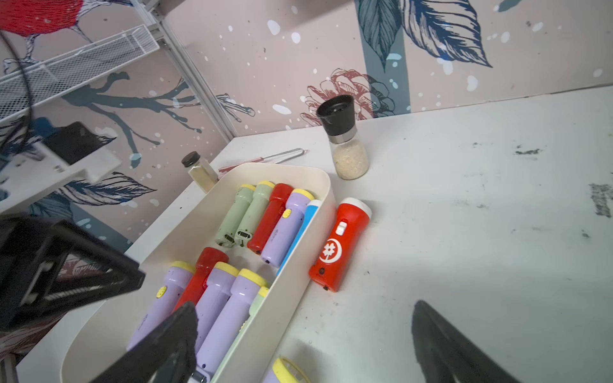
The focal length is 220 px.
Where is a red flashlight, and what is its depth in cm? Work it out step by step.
Pixel: (326, 273)
Edges: (321, 285), (360, 200)
Size in the image = sqrt((360 - 321)**2 + (285 - 200)**2) = 94 px
Real size ~ 11.4 cm
Depth = focal length * real size / size in the image = 220 * 11.4 / 94 = 26.7 cm
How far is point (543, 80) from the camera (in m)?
0.380
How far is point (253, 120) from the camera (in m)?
0.758
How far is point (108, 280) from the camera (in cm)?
19.7
